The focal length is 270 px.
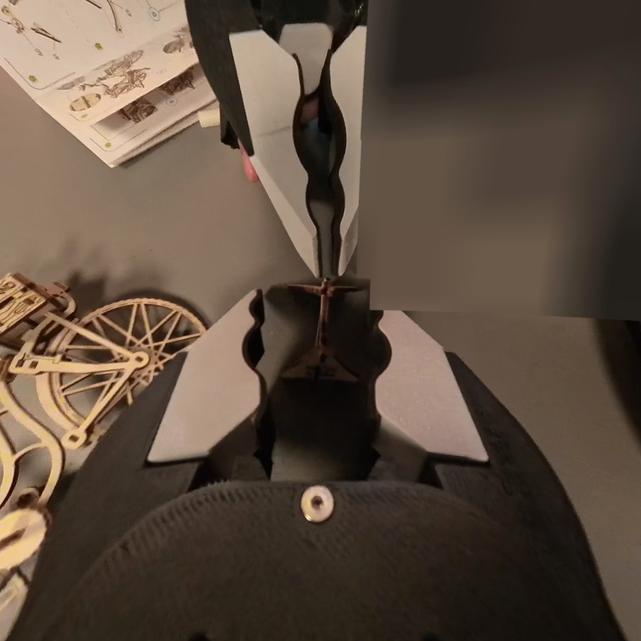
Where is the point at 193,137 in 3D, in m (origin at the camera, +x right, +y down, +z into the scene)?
(-0.090, -0.129, 0.190)

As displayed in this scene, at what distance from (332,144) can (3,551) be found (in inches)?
9.87

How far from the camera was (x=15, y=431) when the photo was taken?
127mm

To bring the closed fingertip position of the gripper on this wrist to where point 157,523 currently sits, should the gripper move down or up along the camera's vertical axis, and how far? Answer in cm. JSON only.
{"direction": "down", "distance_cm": 5.1}

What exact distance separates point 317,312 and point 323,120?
110 millimetres

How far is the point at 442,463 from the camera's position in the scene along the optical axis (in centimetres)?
6.1

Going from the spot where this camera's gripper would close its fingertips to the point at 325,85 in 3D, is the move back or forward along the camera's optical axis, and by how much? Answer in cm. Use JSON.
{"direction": "back", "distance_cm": 3.6}

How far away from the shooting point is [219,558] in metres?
0.04

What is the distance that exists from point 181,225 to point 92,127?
0.09 metres

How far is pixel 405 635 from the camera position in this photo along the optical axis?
3.7cm

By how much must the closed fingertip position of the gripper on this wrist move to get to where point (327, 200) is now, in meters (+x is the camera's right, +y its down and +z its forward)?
(0.004, -0.065, 0.027)

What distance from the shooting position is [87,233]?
0.531 ft

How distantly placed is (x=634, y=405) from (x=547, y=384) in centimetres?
4.9

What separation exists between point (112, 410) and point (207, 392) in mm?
93

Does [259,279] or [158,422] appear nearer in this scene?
[158,422]

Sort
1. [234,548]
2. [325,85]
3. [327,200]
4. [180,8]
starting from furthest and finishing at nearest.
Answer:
[180,8], [327,200], [325,85], [234,548]

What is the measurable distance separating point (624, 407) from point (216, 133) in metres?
0.30

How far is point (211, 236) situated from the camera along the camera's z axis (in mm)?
167

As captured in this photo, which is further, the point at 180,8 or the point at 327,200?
the point at 180,8

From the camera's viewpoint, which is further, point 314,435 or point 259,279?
point 259,279

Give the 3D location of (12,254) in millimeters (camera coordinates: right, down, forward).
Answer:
(-177, -38, 155)

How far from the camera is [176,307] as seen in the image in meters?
0.14

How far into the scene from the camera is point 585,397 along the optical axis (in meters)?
0.15

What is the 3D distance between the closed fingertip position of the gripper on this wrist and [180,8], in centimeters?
26.8

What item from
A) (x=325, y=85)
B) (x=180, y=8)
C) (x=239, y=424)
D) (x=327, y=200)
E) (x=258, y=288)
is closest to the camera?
(x=239, y=424)

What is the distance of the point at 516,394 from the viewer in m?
0.15

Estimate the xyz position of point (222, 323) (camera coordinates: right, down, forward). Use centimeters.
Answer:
(-3.9, 0.1, 10.8)
